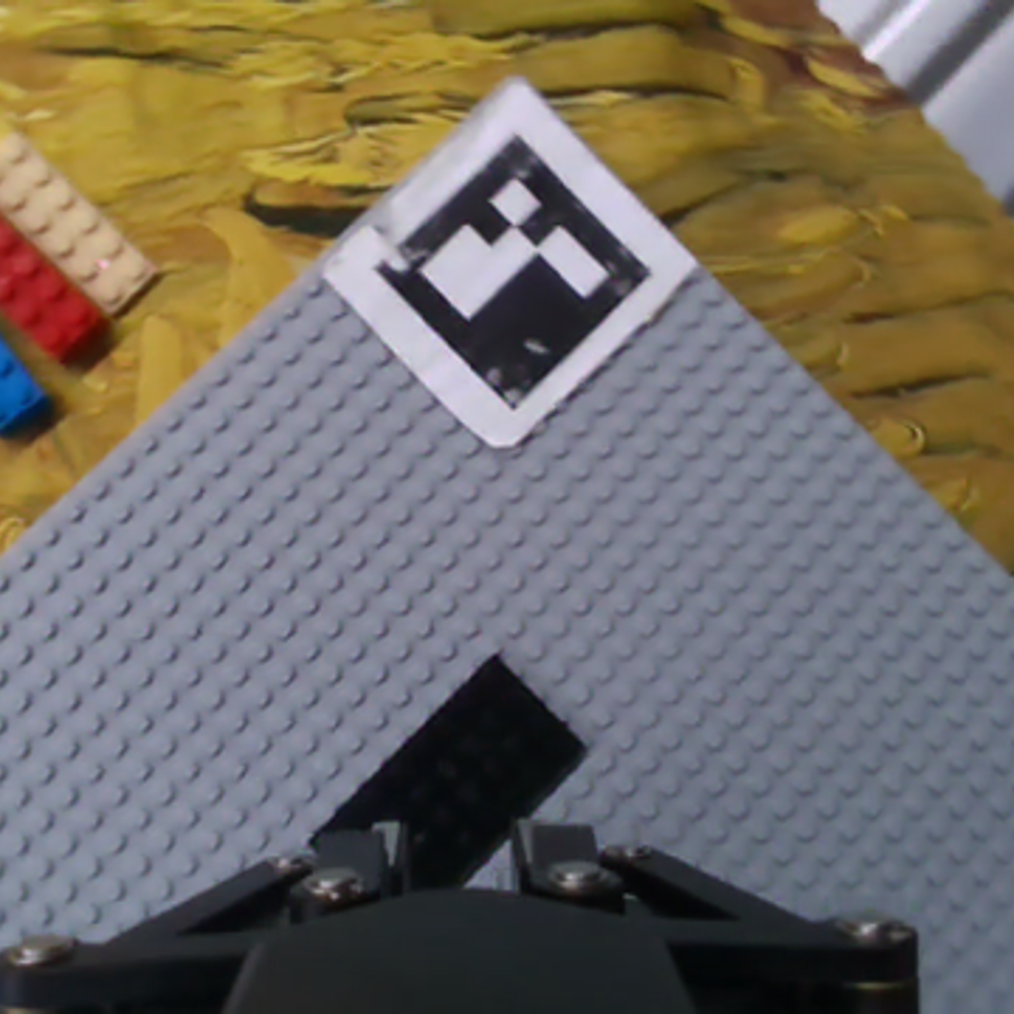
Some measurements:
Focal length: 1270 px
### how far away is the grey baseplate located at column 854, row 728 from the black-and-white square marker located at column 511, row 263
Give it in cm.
Roughly 14.7 centimeters.

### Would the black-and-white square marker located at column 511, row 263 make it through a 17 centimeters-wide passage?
Yep.

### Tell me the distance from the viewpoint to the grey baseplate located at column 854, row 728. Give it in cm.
Roughly 32.4 centimeters.

